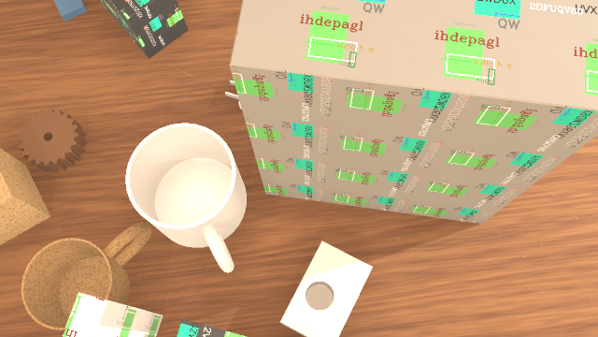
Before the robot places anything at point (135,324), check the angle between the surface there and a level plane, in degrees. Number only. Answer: 90
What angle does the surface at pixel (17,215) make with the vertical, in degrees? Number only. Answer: 0
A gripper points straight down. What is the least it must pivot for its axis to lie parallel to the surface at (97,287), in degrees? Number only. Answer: 90
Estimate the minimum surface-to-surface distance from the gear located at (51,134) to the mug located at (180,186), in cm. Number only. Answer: 7.9
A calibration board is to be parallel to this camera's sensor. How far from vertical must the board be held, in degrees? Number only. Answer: 72
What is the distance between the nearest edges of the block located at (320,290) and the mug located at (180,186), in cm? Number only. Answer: 5.4
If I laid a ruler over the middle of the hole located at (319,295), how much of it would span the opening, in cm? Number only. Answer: 2.4
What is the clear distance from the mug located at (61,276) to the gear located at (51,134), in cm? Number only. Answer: 8.5
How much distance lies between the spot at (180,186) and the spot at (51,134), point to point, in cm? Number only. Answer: 13.1
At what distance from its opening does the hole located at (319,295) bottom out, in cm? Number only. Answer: 2.4
